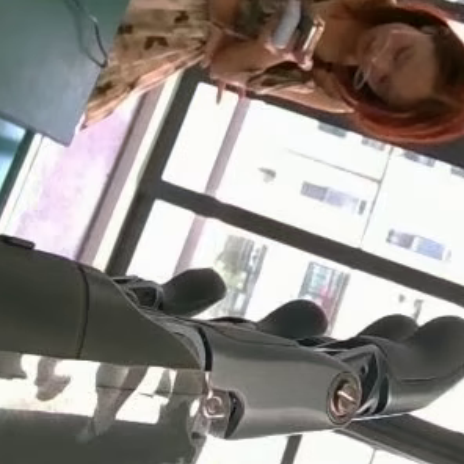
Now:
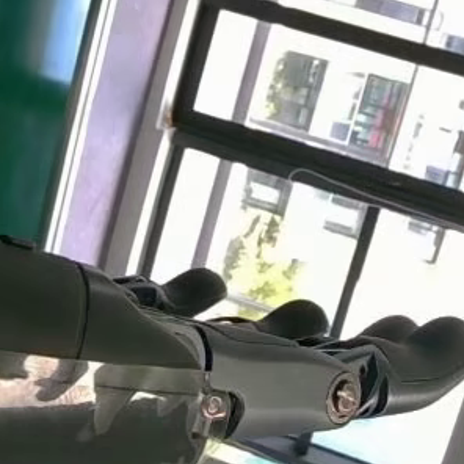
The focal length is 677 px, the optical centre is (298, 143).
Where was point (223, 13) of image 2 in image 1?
[158, 203]
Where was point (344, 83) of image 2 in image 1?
[277, 282]
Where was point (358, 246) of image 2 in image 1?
out of view
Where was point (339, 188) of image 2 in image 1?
hidden
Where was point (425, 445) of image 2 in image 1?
out of view
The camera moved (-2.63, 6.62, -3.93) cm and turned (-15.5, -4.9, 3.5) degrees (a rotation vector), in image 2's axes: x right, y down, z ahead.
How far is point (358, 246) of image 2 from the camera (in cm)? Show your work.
Match in image 1: out of view, so can't triangulate
Depth: about 311.9 cm
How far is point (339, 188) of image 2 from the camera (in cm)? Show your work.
Match in image 1: hidden, so can't triangulate
Depth: about 311.1 cm
